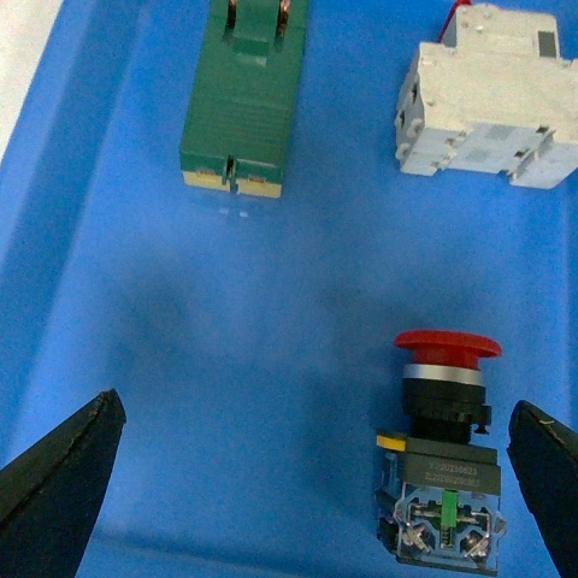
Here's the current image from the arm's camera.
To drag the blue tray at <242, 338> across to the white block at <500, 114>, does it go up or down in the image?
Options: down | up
up
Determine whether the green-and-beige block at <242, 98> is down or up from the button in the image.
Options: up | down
up
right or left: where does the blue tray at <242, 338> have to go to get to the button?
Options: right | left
right
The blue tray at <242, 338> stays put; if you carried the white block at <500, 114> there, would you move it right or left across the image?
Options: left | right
left
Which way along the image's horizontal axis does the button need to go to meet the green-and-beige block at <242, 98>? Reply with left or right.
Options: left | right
left
